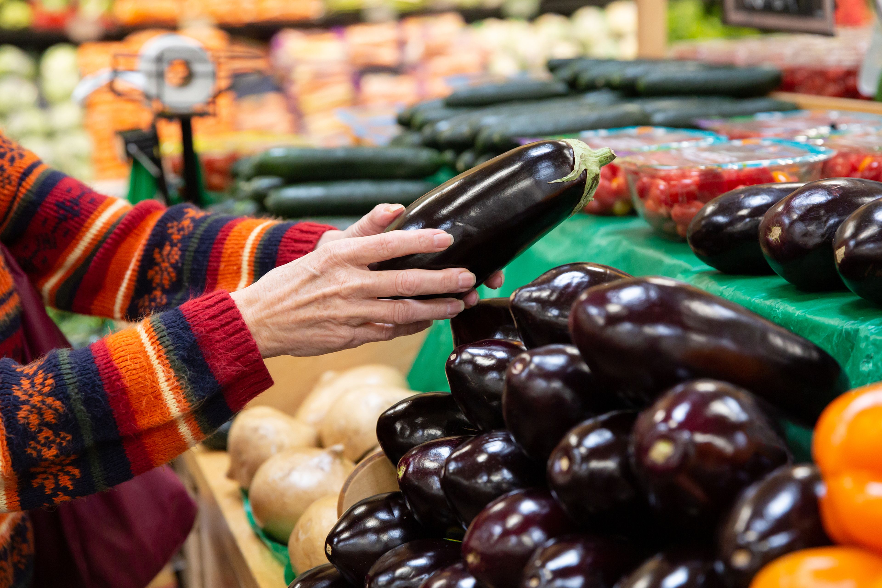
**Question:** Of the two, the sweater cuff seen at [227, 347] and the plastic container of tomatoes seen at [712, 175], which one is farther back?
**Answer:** the plastic container of tomatoes

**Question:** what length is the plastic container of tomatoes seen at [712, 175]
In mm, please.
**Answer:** ~184 mm

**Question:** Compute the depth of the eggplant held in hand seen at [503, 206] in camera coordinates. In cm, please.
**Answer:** ~93.8 cm

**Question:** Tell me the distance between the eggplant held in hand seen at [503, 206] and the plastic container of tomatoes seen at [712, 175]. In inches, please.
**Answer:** ~10.0 in

